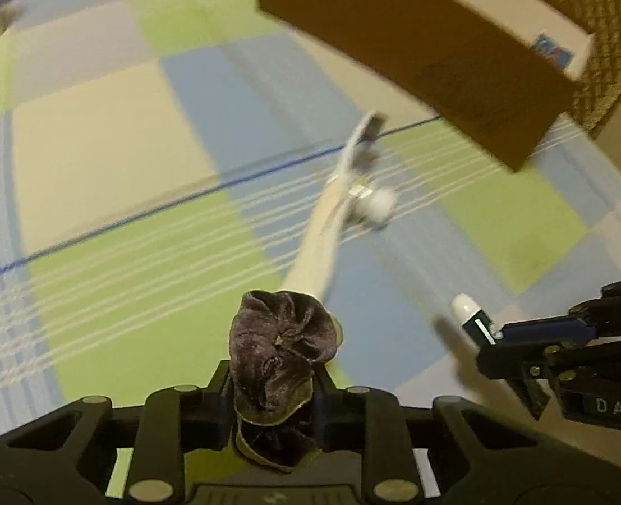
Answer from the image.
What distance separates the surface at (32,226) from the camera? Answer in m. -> 0.243
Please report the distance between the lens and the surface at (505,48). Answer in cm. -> 29.4
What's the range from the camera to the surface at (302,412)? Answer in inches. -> 5.5
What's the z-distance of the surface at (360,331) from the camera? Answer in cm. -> 25.2
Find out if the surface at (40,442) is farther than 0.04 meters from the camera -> yes
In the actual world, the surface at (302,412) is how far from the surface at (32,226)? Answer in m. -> 0.227
